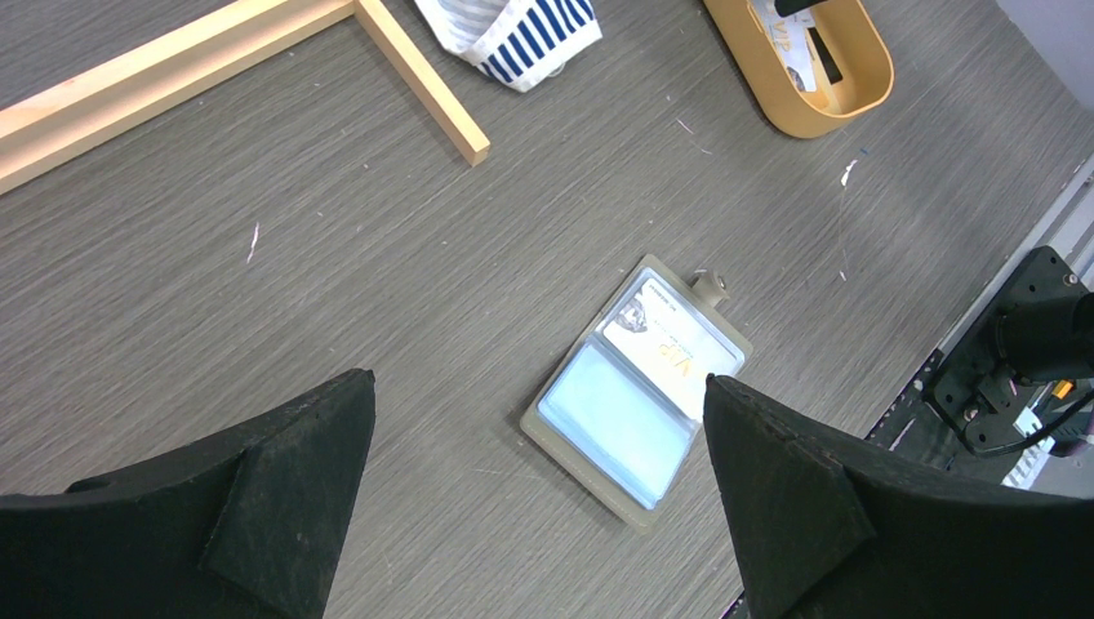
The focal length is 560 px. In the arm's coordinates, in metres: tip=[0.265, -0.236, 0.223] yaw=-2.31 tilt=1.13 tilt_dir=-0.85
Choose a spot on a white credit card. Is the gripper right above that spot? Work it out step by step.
White credit card: pixel (654, 332)
Going straight down, the gripper lands at: (463, 419)
Gap right in the picture ≈ 0.123 m
Gap up in the picture ≈ 0.058 m
Picture right, in the arm's axes = (cos(yaw), sin(yaw)) = (cos(-2.31), sin(-2.31)) = (-0.674, -0.739)
Picture up, in the arm's axes = (-sin(yaw), cos(yaw)) = (0.739, -0.674)
Move = gap right × picture right + gap up × picture up = 0.123 × (-0.674, -0.739) + 0.058 × (0.739, -0.674) = (-0.040, -0.130) m
Goal = tip + move = (0.265, -0.236) + (-0.040, -0.130) = (0.225, -0.366) m
Distance to move = √((-0.040)² + (-0.130)²) = 0.136 m
Lined up (within 0.02 m)? 0.136 ≥ 0.02, so no
